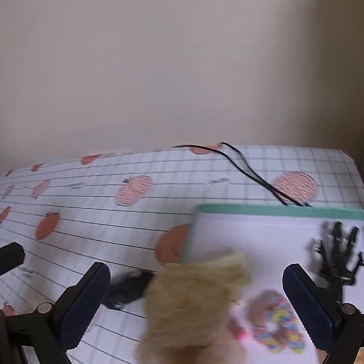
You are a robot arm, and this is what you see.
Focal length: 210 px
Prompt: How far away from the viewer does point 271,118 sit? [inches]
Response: Maybe 14.8 inches.

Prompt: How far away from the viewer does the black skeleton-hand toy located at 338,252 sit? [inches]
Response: Maybe 6.3 inches.

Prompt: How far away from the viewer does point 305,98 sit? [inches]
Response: Maybe 12.6 inches.

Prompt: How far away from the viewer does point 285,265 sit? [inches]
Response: Maybe 7.4 inches.

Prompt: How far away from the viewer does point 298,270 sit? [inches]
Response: Maybe 3.2 inches.

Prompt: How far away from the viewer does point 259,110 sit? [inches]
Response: Maybe 14.7 inches.

